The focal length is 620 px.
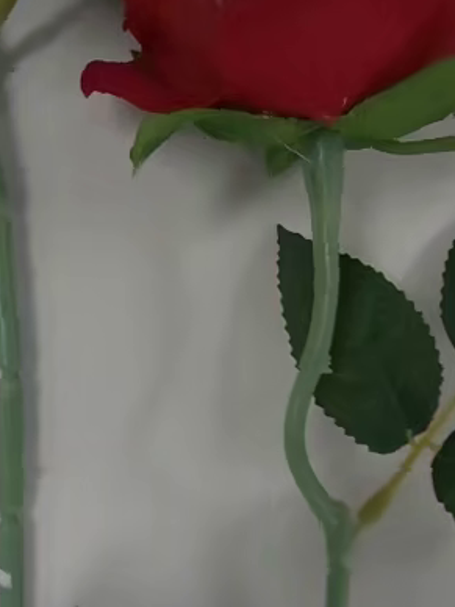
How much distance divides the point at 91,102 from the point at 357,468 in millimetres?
108

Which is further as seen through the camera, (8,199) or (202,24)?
(8,199)

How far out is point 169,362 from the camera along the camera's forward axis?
144mm

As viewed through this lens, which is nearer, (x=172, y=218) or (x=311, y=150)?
(x=311, y=150)

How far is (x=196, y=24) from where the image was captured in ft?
0.347

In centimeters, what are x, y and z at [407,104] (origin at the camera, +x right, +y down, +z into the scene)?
(3.1, -3.4, 11.0)

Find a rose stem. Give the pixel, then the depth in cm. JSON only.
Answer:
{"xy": [336, 574], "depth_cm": 15.0}

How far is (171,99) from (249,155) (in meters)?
0.035

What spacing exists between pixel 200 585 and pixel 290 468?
0.036 m

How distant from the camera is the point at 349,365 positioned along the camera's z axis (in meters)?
0.134

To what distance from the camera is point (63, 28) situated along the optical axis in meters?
0.142

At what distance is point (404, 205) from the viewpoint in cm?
15.7

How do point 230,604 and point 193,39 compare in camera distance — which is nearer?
point 193,39

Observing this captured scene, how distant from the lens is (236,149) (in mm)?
149

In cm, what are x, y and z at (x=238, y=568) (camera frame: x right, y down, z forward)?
(0.3, 6.6, 14.6)

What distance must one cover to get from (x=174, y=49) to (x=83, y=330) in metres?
0.063

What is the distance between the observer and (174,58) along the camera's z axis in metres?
0.113

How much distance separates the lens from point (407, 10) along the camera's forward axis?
0.332 ft
